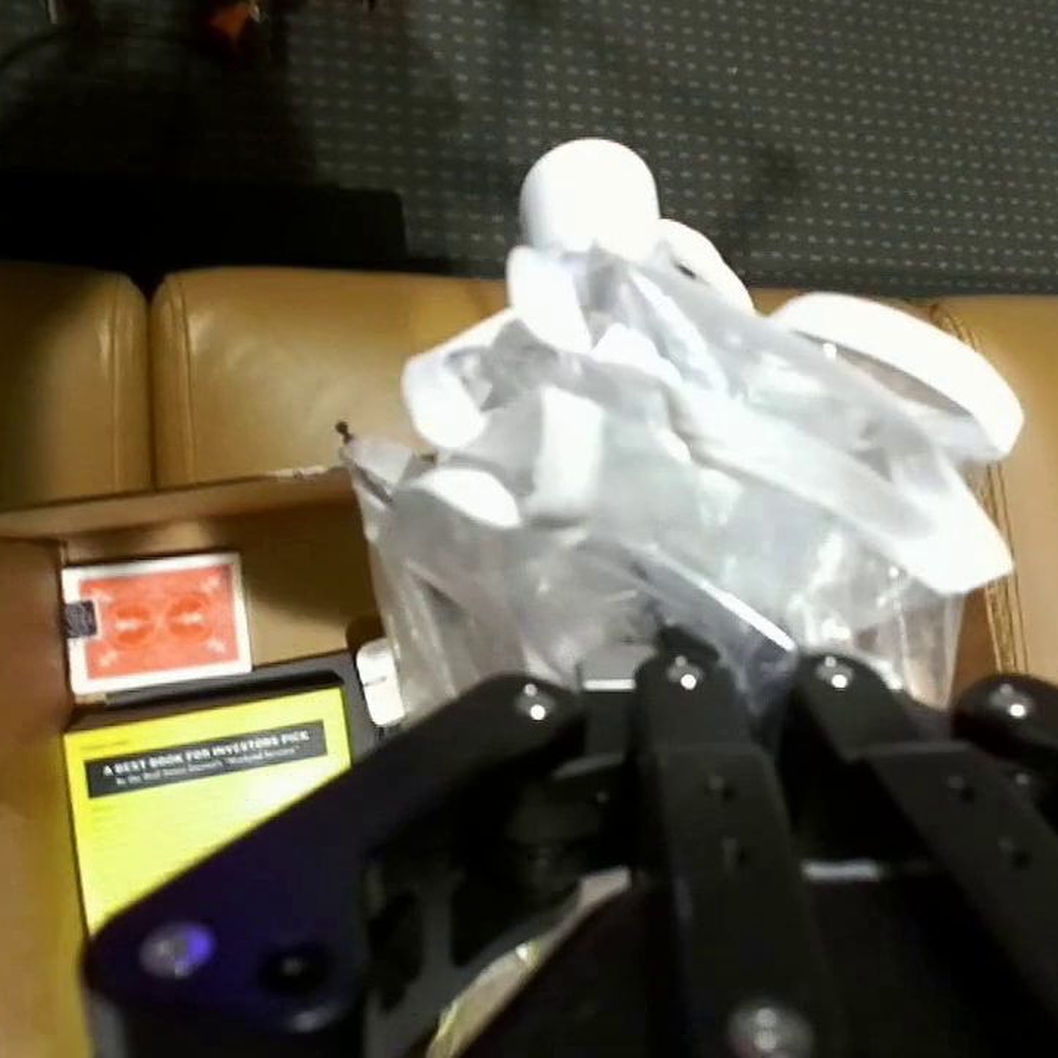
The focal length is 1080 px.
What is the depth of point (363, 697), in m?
0.60
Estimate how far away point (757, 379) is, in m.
0.15
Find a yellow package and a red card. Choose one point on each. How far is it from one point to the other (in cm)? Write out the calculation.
Yellow package: pixel (181, 776), depth ≈ 56.0 cm
Red card: pixel (168, 637), depth ≈ 58.5 cm
Offset in the image plane ≈ 7.2 cm
Depth offset = 58.5 - 56.0 = 2.5 cm
Total distance = √(offset in the image plane² + depth offset²) = √(7.2² + 2.5²) = 7.6 cm
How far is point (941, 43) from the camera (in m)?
1.53
